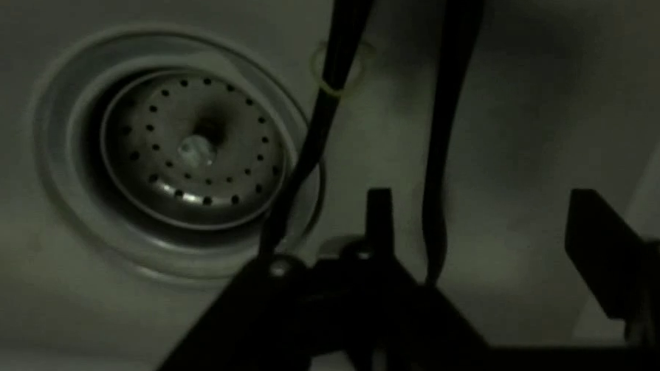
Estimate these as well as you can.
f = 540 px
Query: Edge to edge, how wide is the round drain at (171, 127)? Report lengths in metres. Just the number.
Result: 0.097
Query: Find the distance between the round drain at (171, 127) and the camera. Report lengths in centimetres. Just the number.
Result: 21.6
